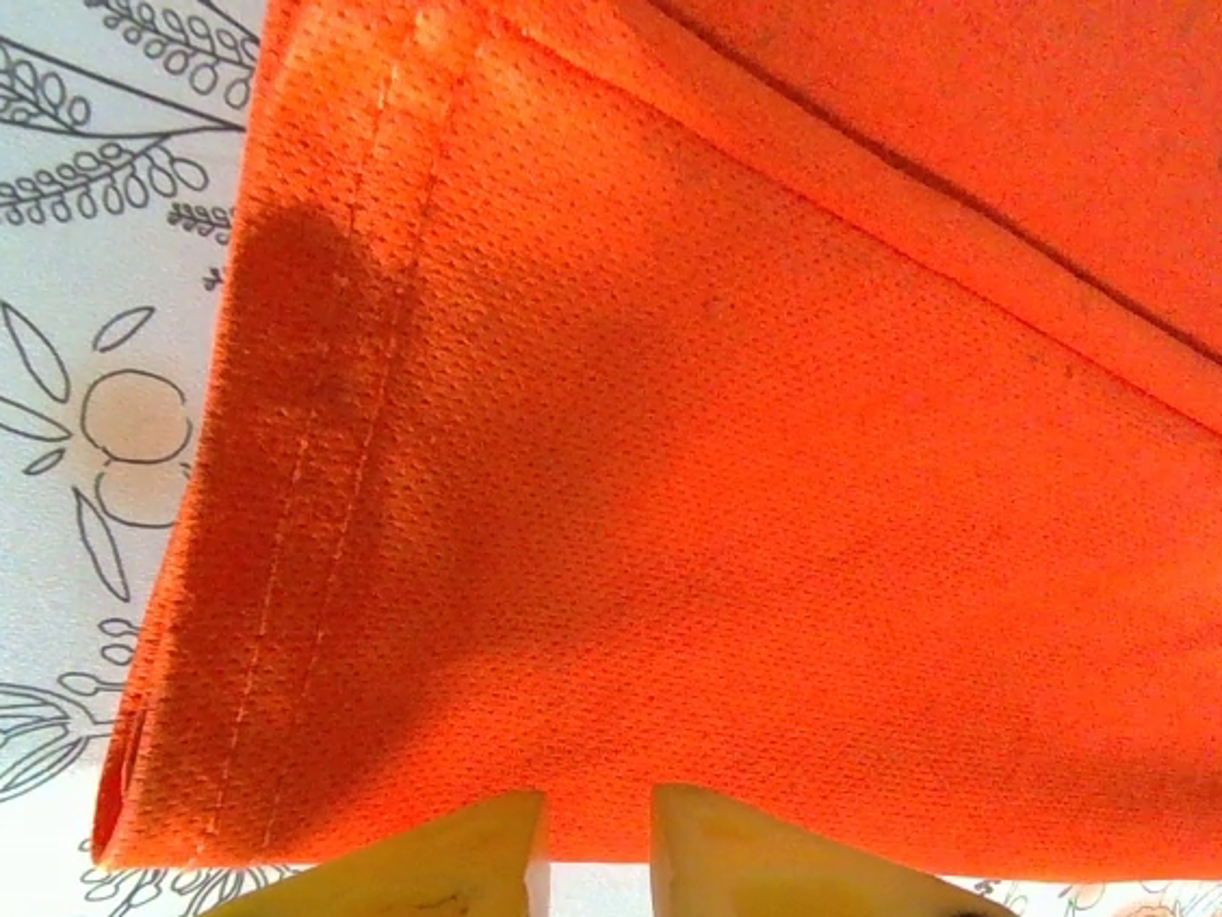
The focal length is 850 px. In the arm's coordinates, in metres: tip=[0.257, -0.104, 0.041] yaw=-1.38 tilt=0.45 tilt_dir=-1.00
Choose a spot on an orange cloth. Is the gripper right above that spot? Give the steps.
Orange cloth: pixel (739, 399)
Going straight down, the gripper lands at: (546, 755)
Error right in the image ~ 0.029 m
Error up in the image ~ 0.043 m
Image right, in the arm's axes = (cos(yaw), sin(yaw)) = (cos(-1.38), sin(-1.38)) = (0.190, -0.982)
Image up, in the arm's axes = (-sin(yaw), cos(yaw)) = (0.982, 0.190)
Move = error right * image right + error up * image up = 0.029 * (0.190, -0.982) + 0.043 * (0.982, 0.190) = (0.048, -0.020) m
New position = tip + move = (0.257, -0.104) + (0.048, -0.020) = (0.305, -0.124) m
Distance to move = sqrt(0.048**2 + (-0.020)**2) = 0.052 m
Lined up (within 0.02 m)? 0.052 >= 0.02, so no
